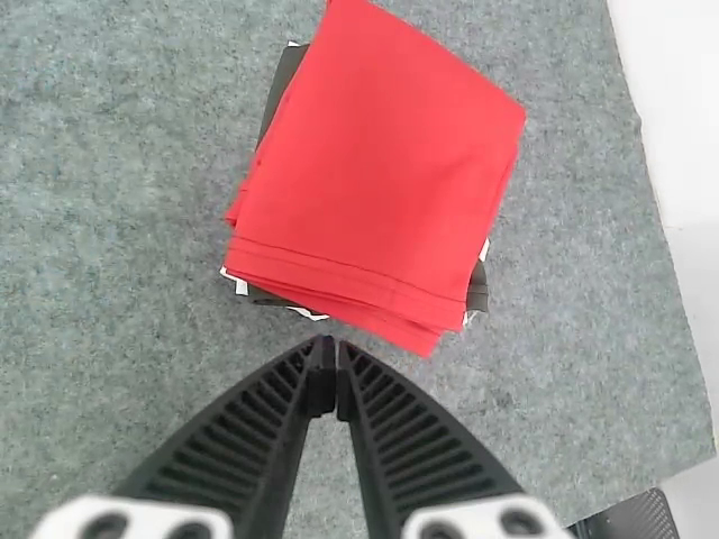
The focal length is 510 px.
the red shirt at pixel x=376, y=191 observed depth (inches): 11.2
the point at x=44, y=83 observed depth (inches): 11.3
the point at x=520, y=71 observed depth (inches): 16.2
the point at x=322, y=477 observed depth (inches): 12.4
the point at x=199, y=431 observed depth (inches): 3.7
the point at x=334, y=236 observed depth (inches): 10.8
